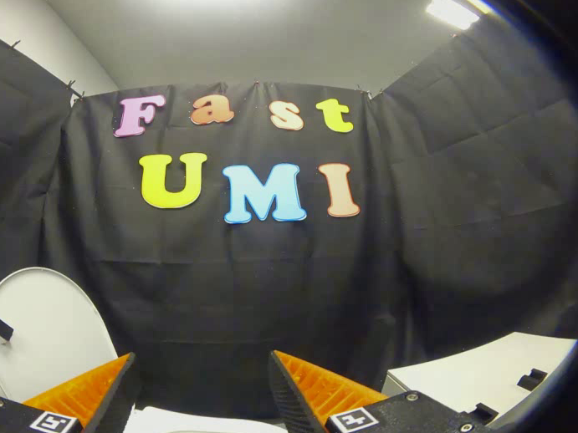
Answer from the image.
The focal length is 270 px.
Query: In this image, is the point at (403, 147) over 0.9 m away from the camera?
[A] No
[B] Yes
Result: [B] Yes
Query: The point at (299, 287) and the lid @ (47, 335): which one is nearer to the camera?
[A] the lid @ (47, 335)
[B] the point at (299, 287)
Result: [A] the lid @ (47, 335)
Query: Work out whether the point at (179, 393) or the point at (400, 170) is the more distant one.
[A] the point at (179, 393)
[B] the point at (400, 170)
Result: [B] the point at (400, 170)
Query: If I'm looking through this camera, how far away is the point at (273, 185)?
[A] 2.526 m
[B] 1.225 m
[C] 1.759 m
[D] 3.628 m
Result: [B] 1.225 m
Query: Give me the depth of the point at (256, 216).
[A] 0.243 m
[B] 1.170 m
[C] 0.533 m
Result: [B] 1.170 m
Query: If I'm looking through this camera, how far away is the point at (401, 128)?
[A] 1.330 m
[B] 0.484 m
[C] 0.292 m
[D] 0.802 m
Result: [A] 1.330 m
